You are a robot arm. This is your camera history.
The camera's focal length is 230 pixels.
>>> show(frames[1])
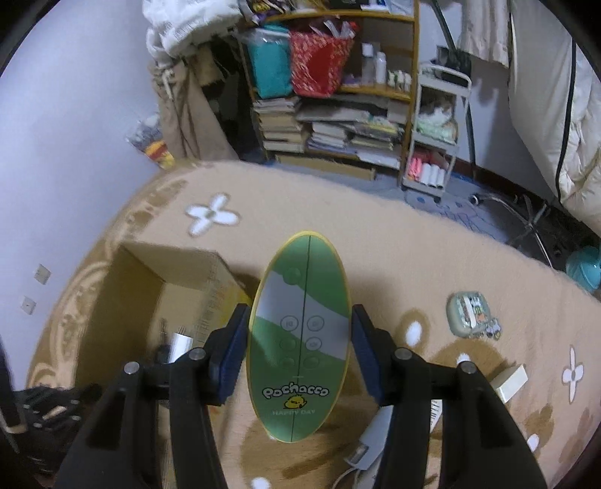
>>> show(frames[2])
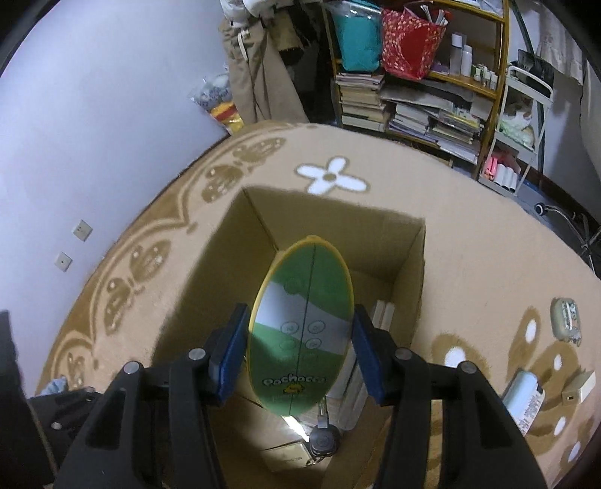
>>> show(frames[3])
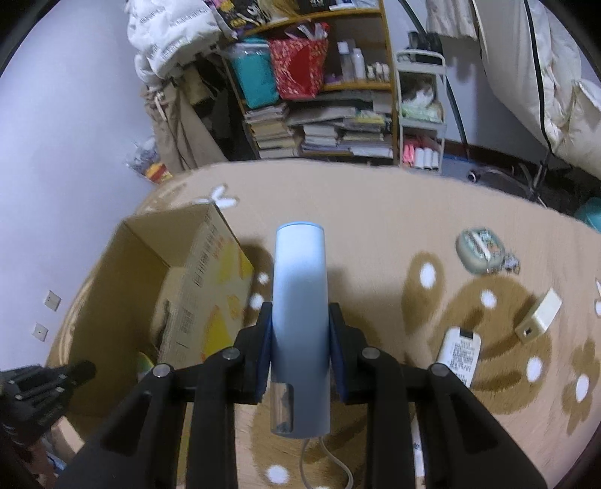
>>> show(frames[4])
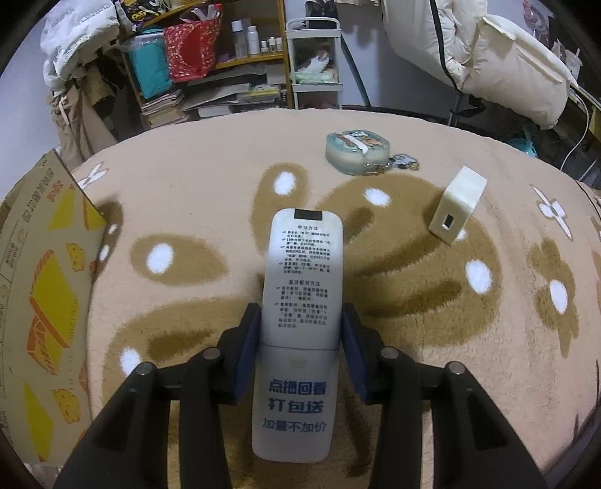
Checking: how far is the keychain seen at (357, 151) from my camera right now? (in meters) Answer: ~0.183 meters
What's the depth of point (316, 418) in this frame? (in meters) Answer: ~0.084 meters
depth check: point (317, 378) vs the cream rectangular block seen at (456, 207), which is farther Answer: The cream rectangular block seen at (456, 207)
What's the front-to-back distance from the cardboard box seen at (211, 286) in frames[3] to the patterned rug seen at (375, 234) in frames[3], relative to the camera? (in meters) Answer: ~0.091 meters
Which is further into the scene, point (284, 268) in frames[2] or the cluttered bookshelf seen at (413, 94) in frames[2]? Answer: The cluttered bookshelf seen at (413, 94) in frames[2]
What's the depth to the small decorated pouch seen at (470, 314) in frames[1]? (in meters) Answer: ~0.211 meters
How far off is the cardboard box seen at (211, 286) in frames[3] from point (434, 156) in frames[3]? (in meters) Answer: ~1.032 meters
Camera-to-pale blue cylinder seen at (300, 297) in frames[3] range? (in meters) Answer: ~0.107 meters
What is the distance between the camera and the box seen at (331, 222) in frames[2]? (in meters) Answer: ~0.180 meters
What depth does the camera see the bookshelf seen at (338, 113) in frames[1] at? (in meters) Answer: ~0.848 meters
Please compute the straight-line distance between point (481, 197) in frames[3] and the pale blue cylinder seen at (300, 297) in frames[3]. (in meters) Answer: ~0.345 meters
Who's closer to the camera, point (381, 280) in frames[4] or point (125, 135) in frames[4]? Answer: Point (381, 280) in frames[4]
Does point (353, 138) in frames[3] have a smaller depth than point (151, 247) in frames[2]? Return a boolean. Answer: False
